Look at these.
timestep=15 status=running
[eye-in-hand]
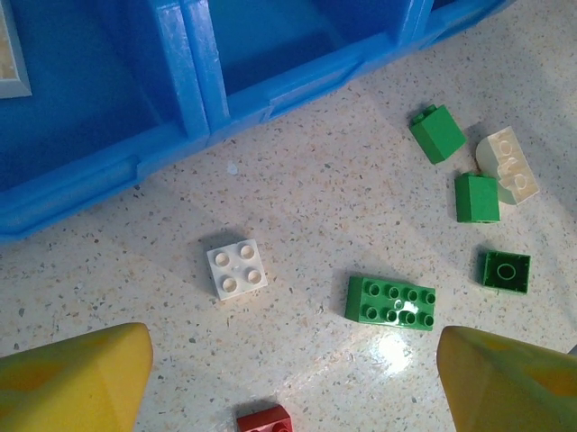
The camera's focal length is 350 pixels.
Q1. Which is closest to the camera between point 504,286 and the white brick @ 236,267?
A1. white brick @ 236,267

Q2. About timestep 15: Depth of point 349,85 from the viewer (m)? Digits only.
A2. 0.284

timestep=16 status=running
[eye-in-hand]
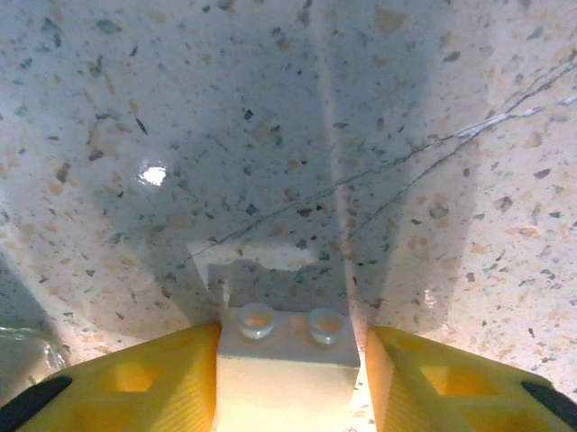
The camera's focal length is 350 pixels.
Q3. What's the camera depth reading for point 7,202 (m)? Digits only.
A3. 0.076

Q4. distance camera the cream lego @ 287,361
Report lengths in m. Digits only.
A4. 0.074

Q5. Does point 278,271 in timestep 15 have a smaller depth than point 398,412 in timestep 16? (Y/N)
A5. N

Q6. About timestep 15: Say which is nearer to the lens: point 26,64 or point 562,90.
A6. point 26,64

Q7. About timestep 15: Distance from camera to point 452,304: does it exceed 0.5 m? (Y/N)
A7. N

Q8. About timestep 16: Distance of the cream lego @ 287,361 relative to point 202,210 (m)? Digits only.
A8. 0.037

